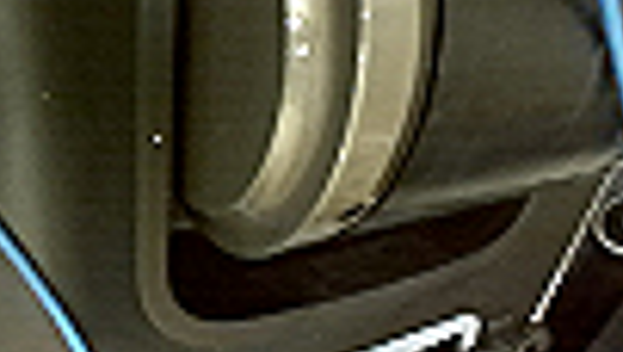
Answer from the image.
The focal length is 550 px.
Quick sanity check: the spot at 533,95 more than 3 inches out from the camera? Yes.
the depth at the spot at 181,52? Around 16.0 centimeters.
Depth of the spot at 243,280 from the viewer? Around 22.9 centimeters.
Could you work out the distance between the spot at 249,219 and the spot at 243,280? Around 8.5 centimeters.
